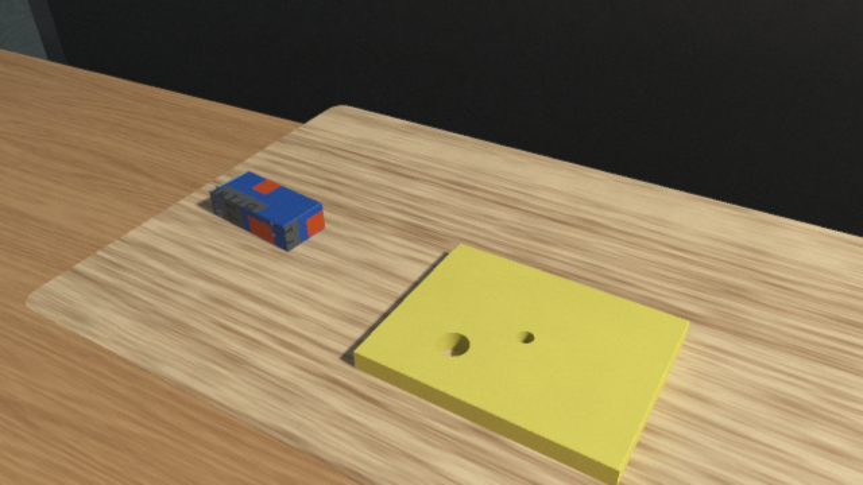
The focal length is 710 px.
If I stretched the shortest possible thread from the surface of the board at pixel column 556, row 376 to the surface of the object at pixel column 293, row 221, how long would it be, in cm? roughly 11.2 centimeters
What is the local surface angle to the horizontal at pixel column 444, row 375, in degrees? roughly 0 deg
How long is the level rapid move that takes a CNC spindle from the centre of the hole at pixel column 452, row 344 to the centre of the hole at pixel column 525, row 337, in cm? roughly 4.5 centimeters
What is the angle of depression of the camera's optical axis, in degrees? roughly 36 deg
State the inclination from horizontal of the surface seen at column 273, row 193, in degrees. roughly 0 deg
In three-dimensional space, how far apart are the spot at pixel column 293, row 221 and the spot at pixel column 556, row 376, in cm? roughly 23.2 centimeters
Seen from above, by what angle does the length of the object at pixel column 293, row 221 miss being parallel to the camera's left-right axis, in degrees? roughly 37 deg
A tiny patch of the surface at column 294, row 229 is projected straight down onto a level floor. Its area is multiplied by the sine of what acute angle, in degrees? roughly 1 deg
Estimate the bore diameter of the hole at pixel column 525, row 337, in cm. roughly 1.1 centimeters
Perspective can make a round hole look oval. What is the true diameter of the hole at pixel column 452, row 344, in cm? roughly 2.1 centimeters
